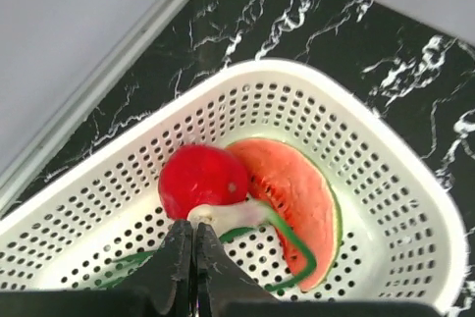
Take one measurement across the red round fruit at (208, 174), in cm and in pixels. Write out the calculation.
Actual span ≈ 7.3 cm
Opposite edges: (158, 190), (243, 164)
Apparent span = sqrt((243 - 158)^2 + (190 - 164)^2) = 89 px
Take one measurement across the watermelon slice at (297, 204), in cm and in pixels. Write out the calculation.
Actual span ≈ 12.4 cm
Opposite edges: (263, 138), (330, 266)
Apparent span = sqrt((330 - 263)^2 + (266 - 138)^2) = 144 px
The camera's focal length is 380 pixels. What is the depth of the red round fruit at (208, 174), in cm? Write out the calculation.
Depth = focal length * actual span / apparent span = 380 * 7.3 / 89 = 31.2 cm
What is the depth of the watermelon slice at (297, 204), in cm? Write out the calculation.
Depth = focal length * actual span / apparent span = 380 * 12.4 / 144 = 32.7 cm
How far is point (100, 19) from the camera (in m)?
0.427
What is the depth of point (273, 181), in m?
0.343
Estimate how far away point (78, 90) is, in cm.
43.5
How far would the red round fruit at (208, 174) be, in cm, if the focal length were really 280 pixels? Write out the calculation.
Depth = focal length * actual span / apparent span = 280 * 7.3 / 89 = 23.0 cm
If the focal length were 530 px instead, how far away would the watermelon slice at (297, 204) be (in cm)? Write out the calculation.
Depth = focal length * actual span / apparent span = 530 * 12.4 / 144 = 45.6 cm
